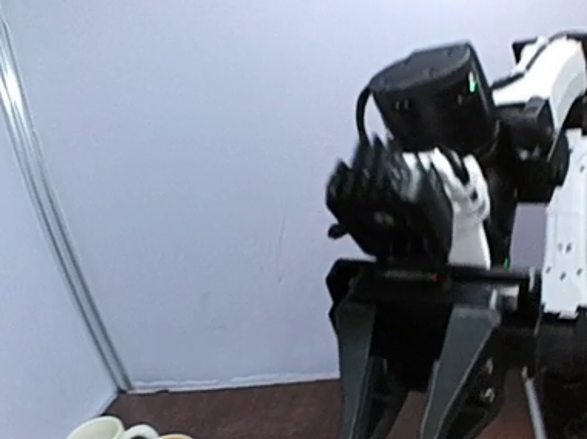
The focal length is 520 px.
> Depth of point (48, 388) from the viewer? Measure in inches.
Around 30.7 in.
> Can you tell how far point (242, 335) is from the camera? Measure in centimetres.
The camera is 86.1 cm from point (242, 335).
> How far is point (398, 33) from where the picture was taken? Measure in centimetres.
It's about 65.4 cm away.
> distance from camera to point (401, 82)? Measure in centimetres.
25.0 cm or so.
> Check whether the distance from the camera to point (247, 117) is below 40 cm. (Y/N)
N
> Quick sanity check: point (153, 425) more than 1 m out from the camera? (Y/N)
N
